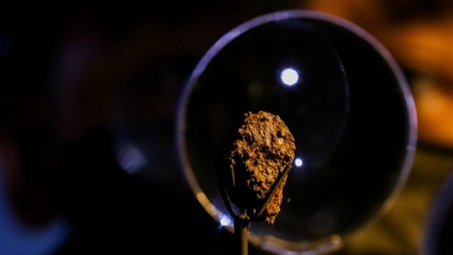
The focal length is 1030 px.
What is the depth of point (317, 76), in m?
0.367
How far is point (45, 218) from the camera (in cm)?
49.6
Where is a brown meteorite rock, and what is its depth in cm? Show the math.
Pixel: (257, 165)
Edge pixels: (249, 218), (265, 112)
Span in pixels = √((265 − 249)² + (218 − 112)²) = 107 px
True span ≈ 3.2 cm
Depth = focal length × true span ÷ span in pixels = 1030 × 3.2 ÷ 107 = 30.8 cm
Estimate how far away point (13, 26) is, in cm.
49.0
